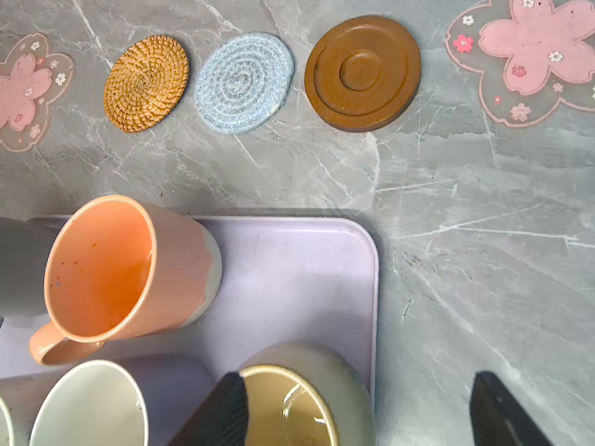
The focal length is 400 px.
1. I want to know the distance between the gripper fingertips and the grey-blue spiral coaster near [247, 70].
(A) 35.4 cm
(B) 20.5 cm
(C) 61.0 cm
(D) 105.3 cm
A
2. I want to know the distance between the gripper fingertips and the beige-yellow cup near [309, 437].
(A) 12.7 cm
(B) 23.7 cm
B
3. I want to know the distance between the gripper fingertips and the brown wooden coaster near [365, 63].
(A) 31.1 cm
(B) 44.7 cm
A
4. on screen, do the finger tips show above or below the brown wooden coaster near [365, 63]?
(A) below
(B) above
A
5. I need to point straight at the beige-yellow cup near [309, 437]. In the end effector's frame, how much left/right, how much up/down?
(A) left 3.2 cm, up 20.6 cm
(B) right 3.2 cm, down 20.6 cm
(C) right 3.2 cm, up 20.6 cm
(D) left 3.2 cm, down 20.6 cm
D
